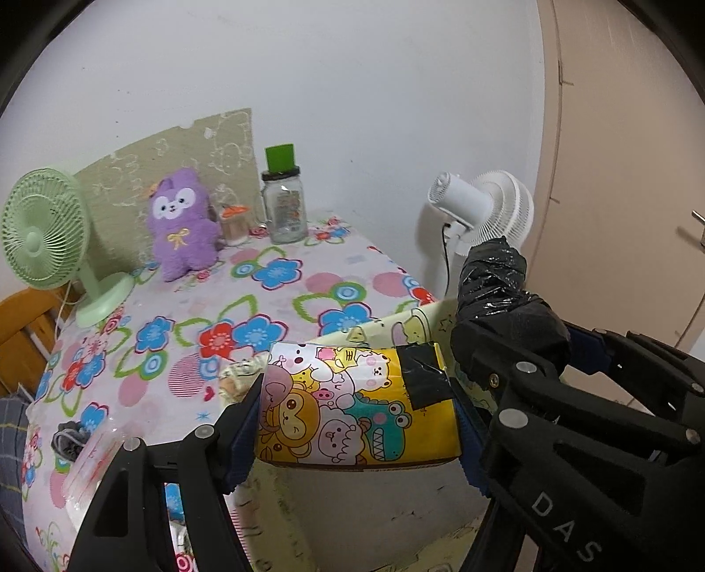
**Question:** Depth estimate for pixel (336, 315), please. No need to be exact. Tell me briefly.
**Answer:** Looking through the camera, pixel (336, 315) is about 0.33 meters away.

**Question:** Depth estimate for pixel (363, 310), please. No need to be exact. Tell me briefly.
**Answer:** Looking through the camera, pixel (363, 310) is about 0.34 meters away.

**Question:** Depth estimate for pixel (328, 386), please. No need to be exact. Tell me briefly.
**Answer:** Looking through the camera, pixel (328, 386) is about 0.10 meters away.

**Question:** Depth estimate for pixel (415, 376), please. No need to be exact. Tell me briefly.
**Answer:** Looking through the camera, pixel (415, 376) is about 0.10 meters away.

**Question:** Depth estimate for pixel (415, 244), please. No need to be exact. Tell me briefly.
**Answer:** Looking through the camera, pixel (415, 244) is about 0.83 meters away.

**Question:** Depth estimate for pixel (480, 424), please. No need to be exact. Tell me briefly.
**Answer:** Looking through the camera, pixel (480, 424) is about 0.08 meters away.

